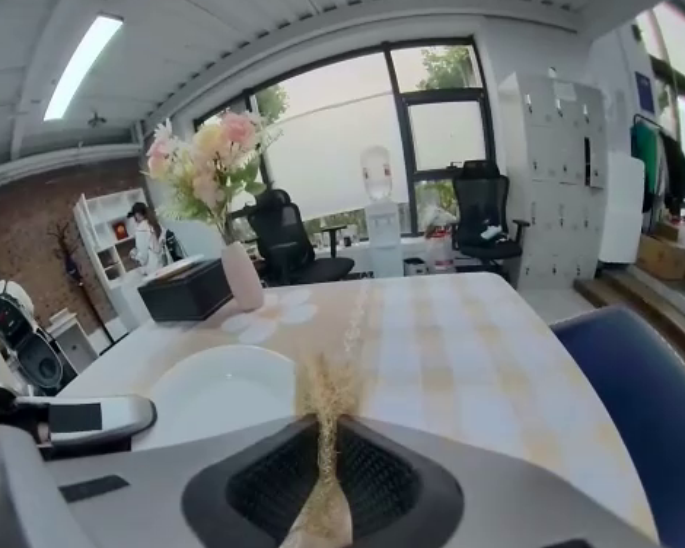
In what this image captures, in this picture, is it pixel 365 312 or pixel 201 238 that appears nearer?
pixel 365 312

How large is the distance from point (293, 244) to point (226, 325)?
1081 millimetres

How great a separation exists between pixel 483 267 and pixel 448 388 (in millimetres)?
2049

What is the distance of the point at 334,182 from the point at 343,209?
0.309 metres

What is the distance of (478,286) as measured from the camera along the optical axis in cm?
32.4

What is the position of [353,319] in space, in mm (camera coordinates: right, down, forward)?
(15, 63, 296)

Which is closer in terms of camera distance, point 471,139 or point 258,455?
point 258,455

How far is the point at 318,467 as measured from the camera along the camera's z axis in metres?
0.084

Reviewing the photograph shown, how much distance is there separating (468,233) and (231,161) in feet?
6.272

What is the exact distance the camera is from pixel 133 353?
0.988 ft

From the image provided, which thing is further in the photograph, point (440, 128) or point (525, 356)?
point (440, 128)

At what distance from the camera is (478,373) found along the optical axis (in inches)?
6.66

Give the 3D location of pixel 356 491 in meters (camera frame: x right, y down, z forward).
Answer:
(0.008, 0.095, 0.069)

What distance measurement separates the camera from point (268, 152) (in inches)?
97.61

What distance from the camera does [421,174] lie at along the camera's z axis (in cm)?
217.2

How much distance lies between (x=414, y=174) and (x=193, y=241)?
2958mm

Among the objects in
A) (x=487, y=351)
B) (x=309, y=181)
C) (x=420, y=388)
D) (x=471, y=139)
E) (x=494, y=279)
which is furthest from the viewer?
(x=309, y=181)

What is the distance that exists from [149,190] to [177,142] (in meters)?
3.605

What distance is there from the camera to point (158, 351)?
0.971 feet

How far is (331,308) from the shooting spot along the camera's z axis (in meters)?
0.337

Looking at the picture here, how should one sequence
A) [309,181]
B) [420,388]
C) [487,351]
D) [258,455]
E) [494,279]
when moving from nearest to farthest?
1. [258,455]
2. [420,388]
3. [487,351]
4. [494,279]
5. [309,181]

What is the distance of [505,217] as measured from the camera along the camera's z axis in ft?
5.531

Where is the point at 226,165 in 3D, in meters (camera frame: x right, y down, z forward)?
(-0.147, -0.146, 0.257)
